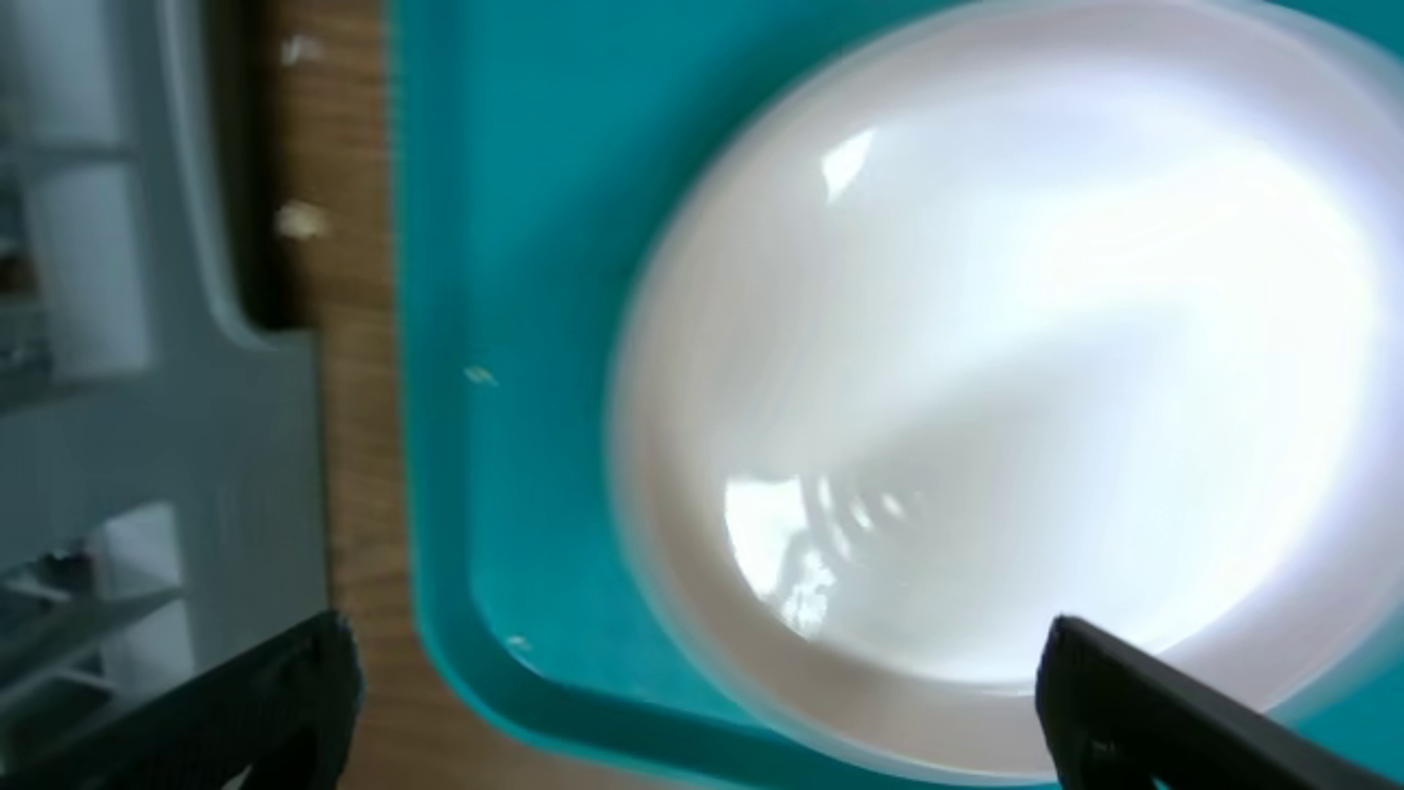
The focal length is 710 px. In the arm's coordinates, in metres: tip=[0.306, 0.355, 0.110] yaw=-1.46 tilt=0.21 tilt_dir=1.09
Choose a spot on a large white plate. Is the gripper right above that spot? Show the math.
Large white plate: pixel (1005, 385)
Spot straight below the gripper: (767, 394)
Gap right in the picture ≈ 0.063 m
Gap up in the picture ≈ 0.007 m
Picture right, in the arm's axes = (cos(yaw), sin(yaw)) = (cos(-1.46), sin(-1.46)) = (0.111, -0.994)
Picture up, in the arm's axes = (-sin(yaw), cos(yaw)) = (0.994, 0.111)
Move = gap right × picture right + gap up × picture up = 0.063 × (0.111, -0.994) + 0.007 × (0.994, 0.111) = (0.014, -0.062) m
Target = tip + move = (0.306, 0.355) + (0.014, -0.062) = (0.320, 0.293) m
Distance to move = √(0.014² + (-0.062)²) = 0.064 m
Lined up (within 0.02 m)? 0.064 ≥ 0.02, so no
